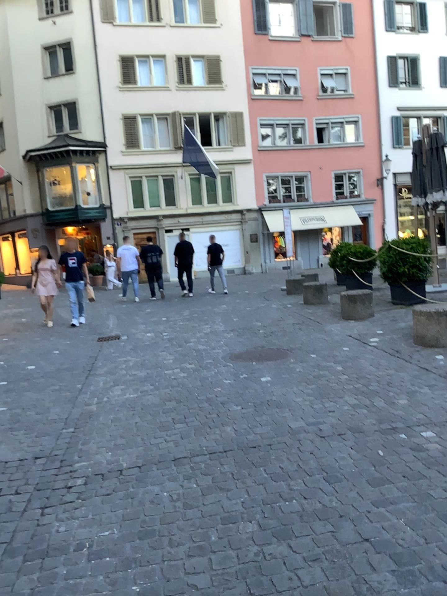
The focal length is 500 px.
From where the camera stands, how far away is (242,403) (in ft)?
13.2

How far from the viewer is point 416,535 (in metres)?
2.08

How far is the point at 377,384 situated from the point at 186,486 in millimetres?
2120

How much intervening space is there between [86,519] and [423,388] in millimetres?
2751

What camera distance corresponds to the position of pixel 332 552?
2.01m

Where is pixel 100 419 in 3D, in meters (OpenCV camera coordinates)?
(-0.98, 1.02, 3.98)

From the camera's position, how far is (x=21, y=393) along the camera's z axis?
16.1 feet

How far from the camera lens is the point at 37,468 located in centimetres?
316

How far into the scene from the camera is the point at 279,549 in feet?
6.76

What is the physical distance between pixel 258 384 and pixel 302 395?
555 mm

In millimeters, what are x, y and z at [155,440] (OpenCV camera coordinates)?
(-456, 1018, 3414)

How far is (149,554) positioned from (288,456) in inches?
42.5

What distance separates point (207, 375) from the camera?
4.98 metres

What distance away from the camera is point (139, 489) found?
2729 millimetres

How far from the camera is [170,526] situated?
7.63 ft

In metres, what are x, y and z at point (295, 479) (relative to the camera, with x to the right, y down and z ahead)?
(0.39, 1.00, 2.64)
